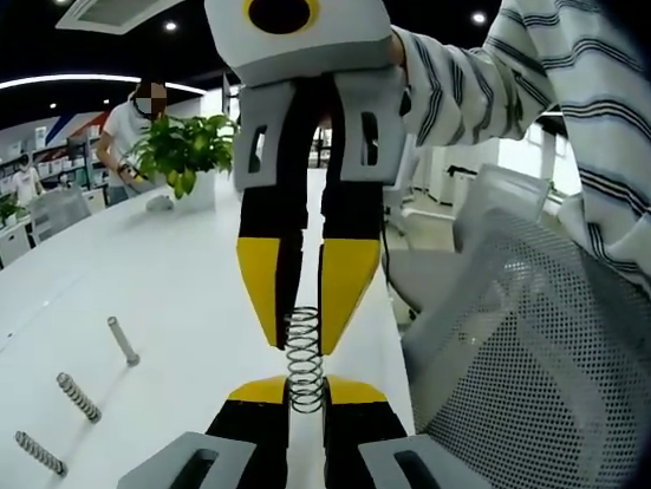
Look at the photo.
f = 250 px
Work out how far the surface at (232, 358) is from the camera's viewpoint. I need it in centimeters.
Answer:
Somewhere near 21.5 centimeters.
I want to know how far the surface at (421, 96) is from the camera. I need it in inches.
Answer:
The depth is 6.2 inches.
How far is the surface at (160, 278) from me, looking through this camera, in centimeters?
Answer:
34.3 centimeters, roughly.
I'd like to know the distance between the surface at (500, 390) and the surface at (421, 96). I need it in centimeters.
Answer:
The distance is about 23.5 centimeters.
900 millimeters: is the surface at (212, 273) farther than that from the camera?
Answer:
no
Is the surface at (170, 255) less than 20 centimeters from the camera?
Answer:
no
